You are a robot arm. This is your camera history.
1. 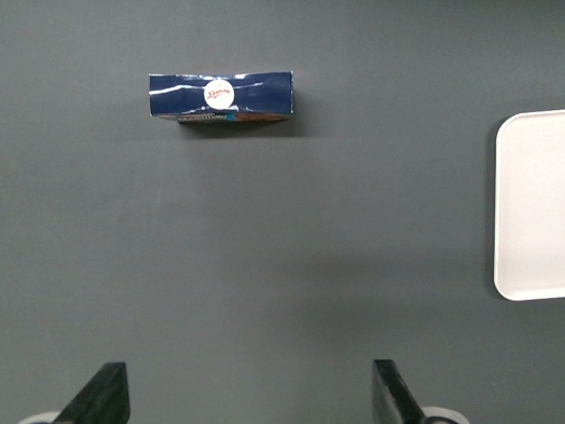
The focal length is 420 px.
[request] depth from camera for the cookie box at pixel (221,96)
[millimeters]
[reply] Roughly 447 millimeters.
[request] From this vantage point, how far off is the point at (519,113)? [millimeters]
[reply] Roughly 563 millimeters.
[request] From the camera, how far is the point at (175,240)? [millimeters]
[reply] Roughly 579 millimeters.
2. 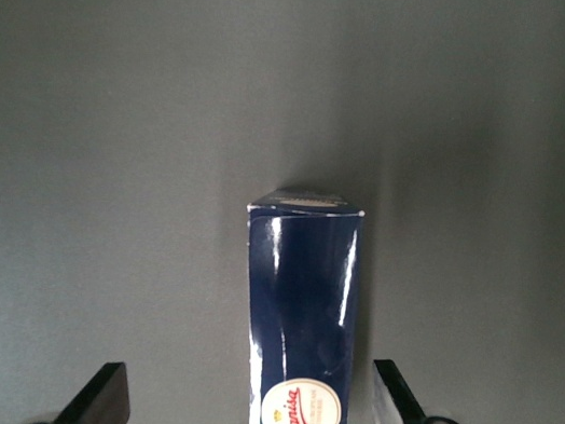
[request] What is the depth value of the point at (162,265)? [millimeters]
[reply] Roughly 265 millimeters.
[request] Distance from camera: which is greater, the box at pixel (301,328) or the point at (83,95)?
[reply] The point at (83,95).
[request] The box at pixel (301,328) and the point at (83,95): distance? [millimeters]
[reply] Roughly 203 millimeters.
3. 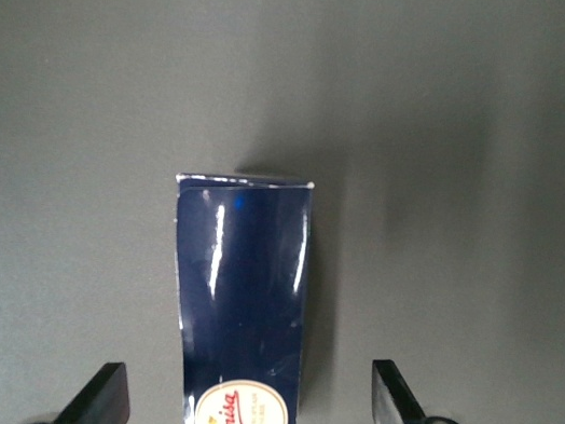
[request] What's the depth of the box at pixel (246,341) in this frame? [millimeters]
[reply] Roughly 133 millimeters.
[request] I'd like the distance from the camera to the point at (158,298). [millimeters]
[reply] Roughly 240 millimeters.
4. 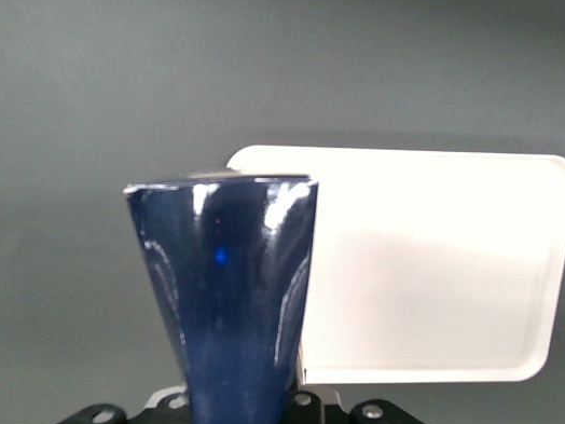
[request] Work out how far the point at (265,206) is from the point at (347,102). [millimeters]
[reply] Roughly 308 millimeters.
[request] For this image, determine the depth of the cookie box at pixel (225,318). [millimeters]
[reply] Roughly 99 millimeters.
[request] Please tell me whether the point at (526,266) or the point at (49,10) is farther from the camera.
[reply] The point at (526,266).
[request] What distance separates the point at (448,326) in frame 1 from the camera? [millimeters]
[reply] Roughly 613 millimeters.
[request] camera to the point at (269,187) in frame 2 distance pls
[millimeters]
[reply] Roughly 258 millimeters.
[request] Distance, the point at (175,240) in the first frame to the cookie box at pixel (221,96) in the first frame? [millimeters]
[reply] Roughly 225 millimeters.
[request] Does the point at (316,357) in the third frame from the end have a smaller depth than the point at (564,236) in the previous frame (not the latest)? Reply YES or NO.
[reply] YES.
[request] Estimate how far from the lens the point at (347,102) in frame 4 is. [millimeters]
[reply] Roughly 382 millimeters.
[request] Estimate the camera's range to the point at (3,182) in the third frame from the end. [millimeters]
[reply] Roughly 262 millimeters.
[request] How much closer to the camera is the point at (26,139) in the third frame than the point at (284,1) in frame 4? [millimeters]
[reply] 131 millimeters.
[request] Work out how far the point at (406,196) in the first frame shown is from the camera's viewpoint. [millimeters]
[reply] Roughly 578 millimeters.
